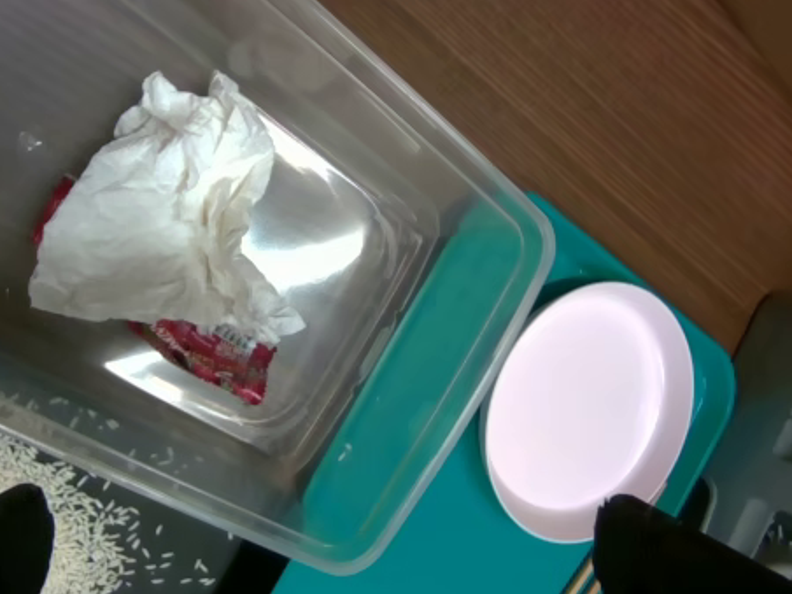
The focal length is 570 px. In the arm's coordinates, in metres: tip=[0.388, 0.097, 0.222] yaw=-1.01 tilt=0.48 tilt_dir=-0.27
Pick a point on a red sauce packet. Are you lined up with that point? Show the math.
Red sauce packet: at (221, 356)
Spot straight below the gripper: (185, 335)
Gap right in the picture ≈ 0.017 m
Gap up in the picture ≈ -0.012 m
Picture right, in the arm's axes = (cos(yaw), sin(yaw)) = (cos(-1.01), sin(-1.01)) = (0.532, -0.847)
Picture up, in the arm's axes = (-sin(yaw), cos(yaw)) = (0.847, 0.532)
Move = gap right * picture right + gap up * picture up = 0.017 * (0.532, -0.847) + (-0.012) * (0.847, 0.532) = (-0.001, -0.021) m
New position = tip + move = (0.388, 0.097) + (-0.001, -0.021) = (0.387, 0.076) m
Distance to move = sqrt((-0.001)^2 + (-0.021)^2) = 0.021 m
Lined up (within 0.02 m)? 0.021 >= 0.02, so no
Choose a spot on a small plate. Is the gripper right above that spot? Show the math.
Small plate: at (587, 410)
Spot straight below the gripper: (185, 335)
Gap right in the picture ≈ 0.291 m
Gap up in the picture ≈ -0.080 m
Picture right, in the arm's axes = (cos(yaw), sin(yaw)) = (cos(-1.01), sin(-1.01)) = (0.532, -0.847)
Picture up, in the arm's axes = (-sin(yaw), cos(yaw)) = (0.847, 0.532)
Move = gap right * picture right + gap up * picture up = 0.291 * (0.532, -0.847) + (-0.080) * (0.847, 0.532) = (0.087, -0.289) m
New position = tip + move = (0.388, 0.097) + (0.087, -0.289) = (0.475, -0.192) m
Distance to move = sqrt(0.087^2 + (-0.289)^2) = 0.302 m
Lined up (within 0.02 m)? 0.302 >= 0.02, so no
